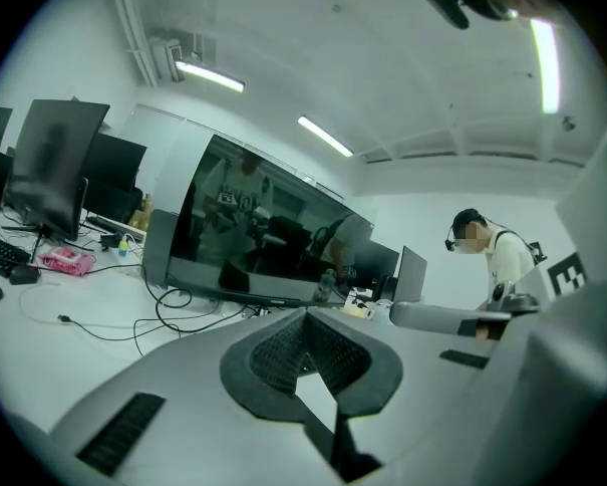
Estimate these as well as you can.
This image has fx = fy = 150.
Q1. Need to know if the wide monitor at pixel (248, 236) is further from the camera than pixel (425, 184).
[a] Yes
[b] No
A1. b

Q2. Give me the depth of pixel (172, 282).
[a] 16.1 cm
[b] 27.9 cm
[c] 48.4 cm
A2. b

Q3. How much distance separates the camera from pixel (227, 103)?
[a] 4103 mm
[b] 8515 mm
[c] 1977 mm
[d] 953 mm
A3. c

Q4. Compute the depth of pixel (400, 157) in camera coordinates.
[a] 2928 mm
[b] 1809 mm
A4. a

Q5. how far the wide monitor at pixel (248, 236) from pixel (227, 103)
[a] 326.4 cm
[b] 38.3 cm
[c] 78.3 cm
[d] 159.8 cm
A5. a

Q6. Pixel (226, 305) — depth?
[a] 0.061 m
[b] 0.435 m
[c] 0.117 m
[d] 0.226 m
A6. b

